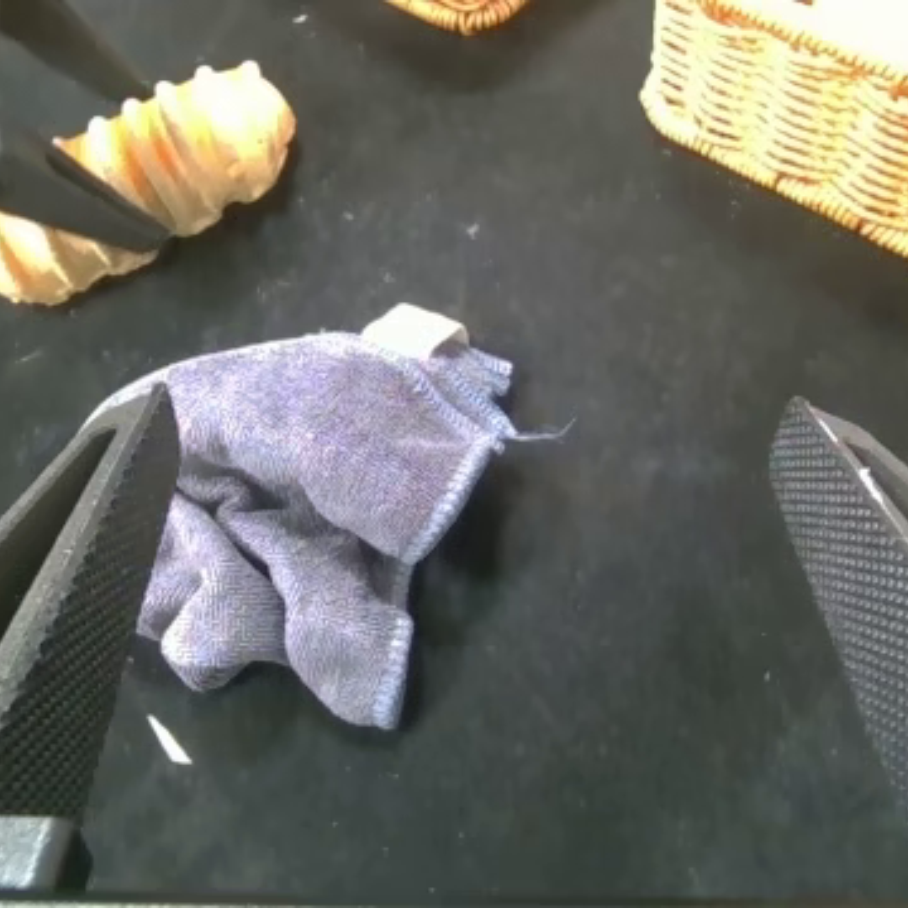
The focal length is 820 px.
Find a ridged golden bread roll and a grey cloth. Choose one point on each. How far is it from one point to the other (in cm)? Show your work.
Ridged golden bread roll: pixel (192, 147), depth ~ 31.6 cm
Grey cloth: pixel (344, 432), depth ~ 22.8 cm
Offset across the image ~ 13.2 cm
Depth offset = 31.6 - 22.8 = 8.8 cm
Straight-line distance = sqrt(offset across the image**2 + depth offset**2) = sqrt(13.2**2 + 8.8**2) = 15.9 cm
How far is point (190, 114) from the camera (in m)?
0.32
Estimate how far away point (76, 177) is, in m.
0.28
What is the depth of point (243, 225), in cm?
33.7
